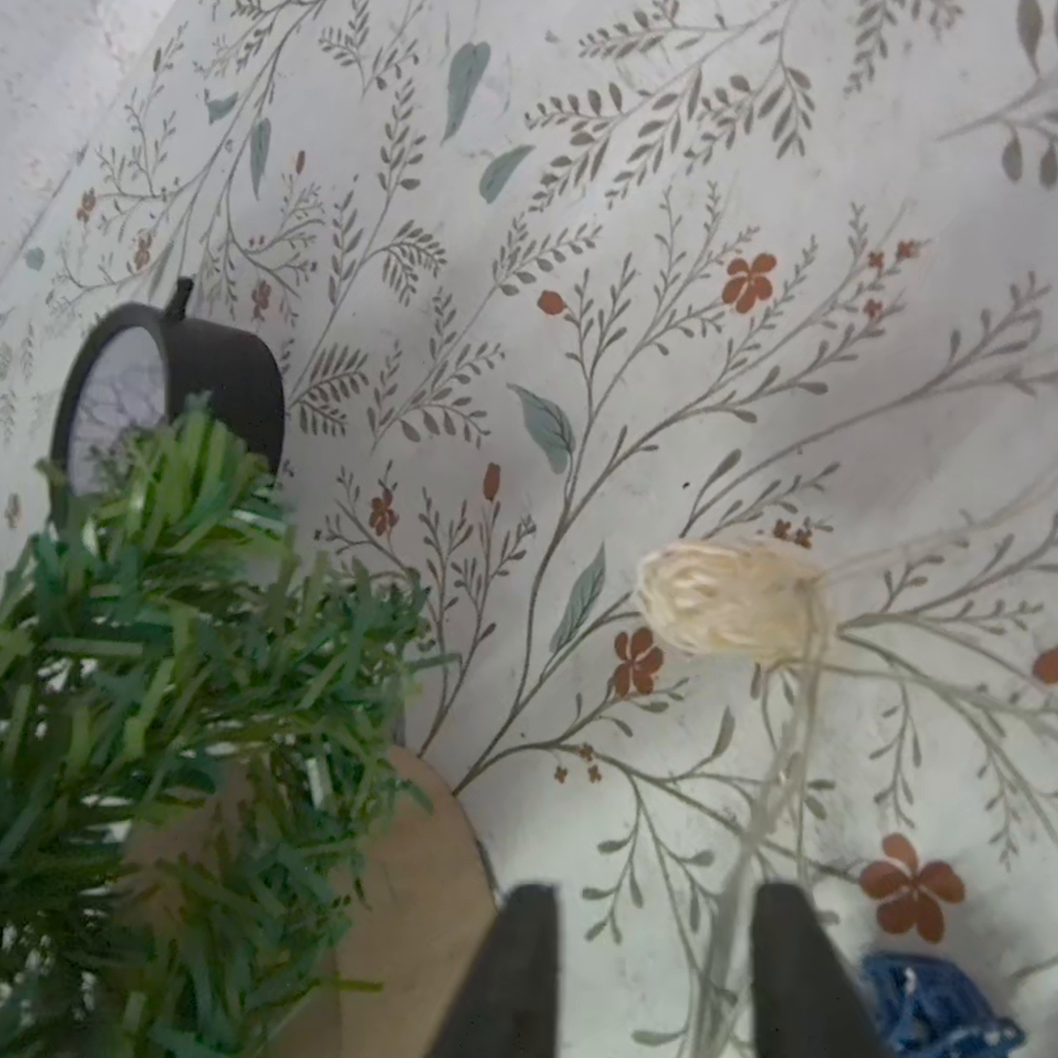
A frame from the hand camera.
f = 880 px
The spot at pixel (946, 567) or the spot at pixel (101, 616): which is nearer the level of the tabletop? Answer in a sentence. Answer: The spot at pixel (946, 567) is lower.
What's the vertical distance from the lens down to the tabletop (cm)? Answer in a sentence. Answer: The camera is at 18.0 cm.
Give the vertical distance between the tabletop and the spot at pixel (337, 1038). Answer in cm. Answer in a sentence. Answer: Its height is 4.9 cm.
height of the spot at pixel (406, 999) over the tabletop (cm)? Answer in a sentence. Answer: Its height is 3.2 cm.
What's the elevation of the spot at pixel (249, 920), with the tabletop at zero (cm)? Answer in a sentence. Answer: It's 7.7 cm up.
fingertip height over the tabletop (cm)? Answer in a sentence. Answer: The drop is 9.4 cm.
